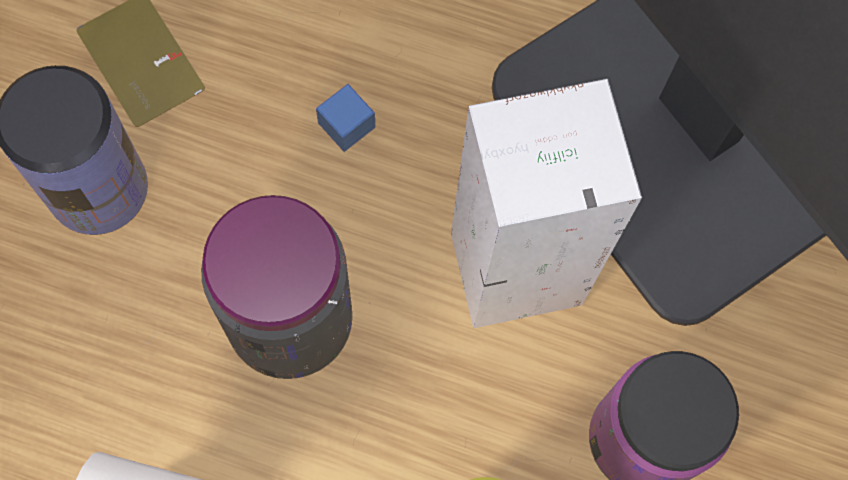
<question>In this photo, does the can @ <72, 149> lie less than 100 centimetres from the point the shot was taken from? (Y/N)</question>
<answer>Y</answer>
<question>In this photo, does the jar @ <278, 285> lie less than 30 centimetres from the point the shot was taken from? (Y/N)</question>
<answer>N</answer>
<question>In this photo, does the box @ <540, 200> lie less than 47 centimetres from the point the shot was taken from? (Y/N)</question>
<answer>N</answer>
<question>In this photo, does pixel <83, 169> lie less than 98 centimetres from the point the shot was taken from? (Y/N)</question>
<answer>Y</answer>
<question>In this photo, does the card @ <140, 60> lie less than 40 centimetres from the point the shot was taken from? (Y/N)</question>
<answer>N</answer>
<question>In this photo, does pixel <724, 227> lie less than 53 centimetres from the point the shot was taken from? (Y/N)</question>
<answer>N</answer>
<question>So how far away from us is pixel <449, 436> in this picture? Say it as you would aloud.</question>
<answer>seventy-nine centimetres</answer>
